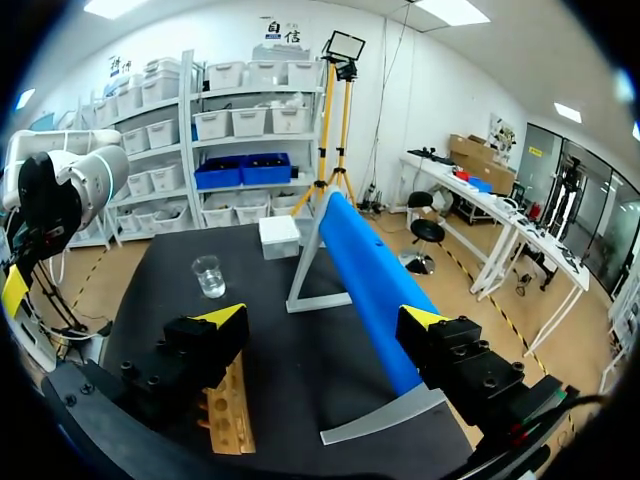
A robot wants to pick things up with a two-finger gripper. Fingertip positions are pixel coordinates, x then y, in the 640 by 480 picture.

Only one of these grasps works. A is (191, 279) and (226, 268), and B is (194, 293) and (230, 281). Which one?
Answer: A

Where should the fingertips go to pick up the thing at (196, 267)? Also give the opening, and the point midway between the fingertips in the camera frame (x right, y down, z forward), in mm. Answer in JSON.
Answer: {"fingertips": [[192, 279], [225, 267]], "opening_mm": 86, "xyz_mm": [-264, 92, 424]}

